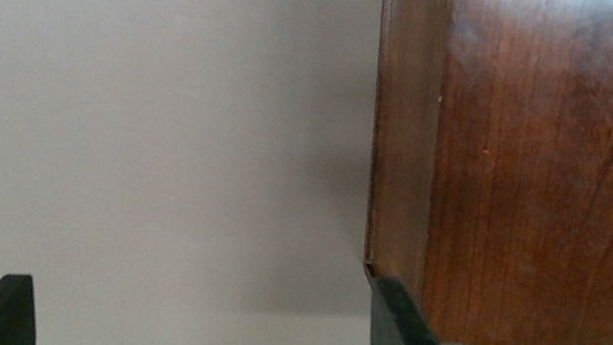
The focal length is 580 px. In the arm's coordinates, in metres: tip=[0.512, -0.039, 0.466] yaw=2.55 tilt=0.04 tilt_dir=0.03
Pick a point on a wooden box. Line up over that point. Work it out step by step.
Wooden box: pixel (545, 175)
Where the gripper would land: (244, 98)
Offset right in the picture ≈ 0.227 m
Offset up in the picture ≈ -0.034 m
Picture right, in the arm's axes = (cos(yaw), sin(yaw)) = (cos(2.55), sin(2.55)) = (-0.830, 0.558)
Picture up, in the arm's axes = (-sin(yaw), cos(yaw)) = (-0.558, -0.830)
Move = offset right × picture right + offset up × picture up = 0.227 × (-0.830, 0.558) + (-0.034) × (-0.558, -0.830) = (-0.169, 0.155) m
Target = tip + move = (0.512, -0.039) + (-0.169, 0.155) = (0.343, 0.116) m
Distance to move = √((-0.169)² + 0.155²) = 0.229 m
Lined up to begin with (within 0.02 m)? 0.229 ≥ 0.02, so no
